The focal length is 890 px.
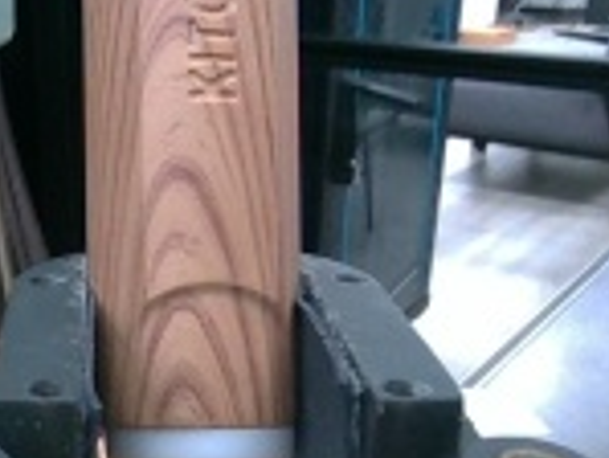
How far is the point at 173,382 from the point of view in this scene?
0.093 m

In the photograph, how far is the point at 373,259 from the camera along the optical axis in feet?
6.841

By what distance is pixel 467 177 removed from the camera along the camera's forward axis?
3793mm

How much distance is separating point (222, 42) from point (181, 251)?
0.073 feet

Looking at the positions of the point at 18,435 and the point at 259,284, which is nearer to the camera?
the point at 18,435

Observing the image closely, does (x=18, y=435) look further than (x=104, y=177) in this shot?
No

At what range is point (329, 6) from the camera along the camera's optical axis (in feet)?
5.100

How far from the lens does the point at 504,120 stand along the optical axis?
3.313m

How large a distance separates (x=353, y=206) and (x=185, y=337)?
1.813m

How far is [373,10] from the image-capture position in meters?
1.807

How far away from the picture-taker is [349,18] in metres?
1.616

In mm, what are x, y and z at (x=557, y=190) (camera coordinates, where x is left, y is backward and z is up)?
(-938, -3644, 137)

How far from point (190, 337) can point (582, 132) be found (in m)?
3.338

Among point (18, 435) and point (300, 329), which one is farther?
point (300, 329)

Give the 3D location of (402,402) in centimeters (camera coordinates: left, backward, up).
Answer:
(-0.8, -7.7, -1.5)

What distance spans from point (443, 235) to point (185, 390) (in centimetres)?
304.4

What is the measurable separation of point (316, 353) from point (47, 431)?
0.098 ft

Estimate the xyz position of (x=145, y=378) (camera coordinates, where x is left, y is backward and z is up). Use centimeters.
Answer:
(1.7, -9.3, -1.6)

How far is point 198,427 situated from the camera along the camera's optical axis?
0.093 meters

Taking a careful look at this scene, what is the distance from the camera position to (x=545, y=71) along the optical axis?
1.138 m

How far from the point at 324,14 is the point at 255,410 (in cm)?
151.3
